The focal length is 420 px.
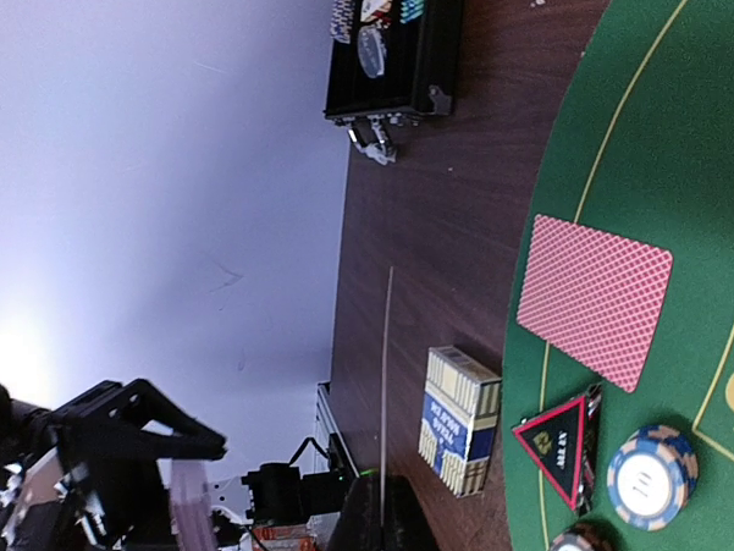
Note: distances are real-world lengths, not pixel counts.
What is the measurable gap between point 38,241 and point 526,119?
66.2 centimetres

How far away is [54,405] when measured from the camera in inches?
23.12

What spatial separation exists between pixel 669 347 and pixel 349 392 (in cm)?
46.4

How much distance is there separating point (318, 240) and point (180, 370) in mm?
322

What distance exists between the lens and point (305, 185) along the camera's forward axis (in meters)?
0.591

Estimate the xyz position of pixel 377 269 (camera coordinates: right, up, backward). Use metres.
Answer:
(0.012, 0.007, -0.451)

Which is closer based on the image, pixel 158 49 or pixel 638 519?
pixel 638 519

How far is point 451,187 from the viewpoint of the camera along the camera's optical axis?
302 mm

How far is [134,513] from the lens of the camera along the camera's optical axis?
8.34 inches

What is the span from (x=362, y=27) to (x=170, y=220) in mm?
375

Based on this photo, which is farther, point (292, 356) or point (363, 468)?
point (292, 356)

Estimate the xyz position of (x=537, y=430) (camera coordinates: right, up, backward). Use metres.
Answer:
(0.089, -0.081, -0.194)

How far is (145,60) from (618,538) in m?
0.681

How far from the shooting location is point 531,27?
202mm

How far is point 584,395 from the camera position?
0.166 meters

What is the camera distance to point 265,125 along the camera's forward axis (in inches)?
21.55

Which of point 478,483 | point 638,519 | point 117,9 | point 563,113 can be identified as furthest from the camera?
point 117,9

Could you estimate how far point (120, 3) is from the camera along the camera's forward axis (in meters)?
0.422

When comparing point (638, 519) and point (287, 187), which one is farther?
point (287, 187)

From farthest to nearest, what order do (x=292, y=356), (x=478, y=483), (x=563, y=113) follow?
(x=292, y=356) → (x=478, y=483) → (x=563, y=113)

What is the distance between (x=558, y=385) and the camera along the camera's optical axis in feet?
0.638

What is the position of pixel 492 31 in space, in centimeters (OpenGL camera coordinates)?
(8.5, 16.6, -24.0)

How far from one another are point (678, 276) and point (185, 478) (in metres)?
0.237
